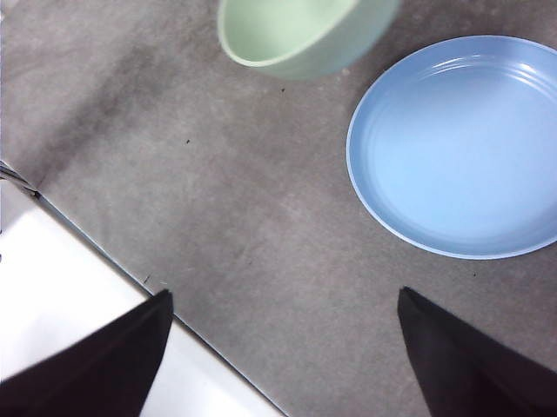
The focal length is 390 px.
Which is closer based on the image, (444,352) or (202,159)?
(444,352)

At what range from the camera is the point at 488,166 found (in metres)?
0.330

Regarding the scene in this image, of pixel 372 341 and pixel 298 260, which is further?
pixel 298 260

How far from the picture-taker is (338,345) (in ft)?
1.068

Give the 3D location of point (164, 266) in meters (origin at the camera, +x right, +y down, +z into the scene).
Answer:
(-0.125, 0.061, 0.406)

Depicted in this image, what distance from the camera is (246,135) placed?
427mm

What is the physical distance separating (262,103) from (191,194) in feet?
0.416

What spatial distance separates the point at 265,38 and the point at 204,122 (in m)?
0.145

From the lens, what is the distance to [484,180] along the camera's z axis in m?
0.327

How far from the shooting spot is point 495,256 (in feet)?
0.943

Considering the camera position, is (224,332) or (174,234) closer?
(224,332)

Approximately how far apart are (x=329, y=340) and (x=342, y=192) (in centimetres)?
13.3

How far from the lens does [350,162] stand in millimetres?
352

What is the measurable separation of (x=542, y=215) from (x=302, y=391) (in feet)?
0.767

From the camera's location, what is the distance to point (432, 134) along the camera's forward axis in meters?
0.357

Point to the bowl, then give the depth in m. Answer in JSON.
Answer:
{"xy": [299, 34], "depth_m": 0.352}

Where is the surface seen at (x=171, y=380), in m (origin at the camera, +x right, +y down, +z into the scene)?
(-0.105, 0.159, 0.361)

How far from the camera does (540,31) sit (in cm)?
35.6

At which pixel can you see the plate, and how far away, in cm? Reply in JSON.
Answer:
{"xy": [461, 147], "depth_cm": 34.3}
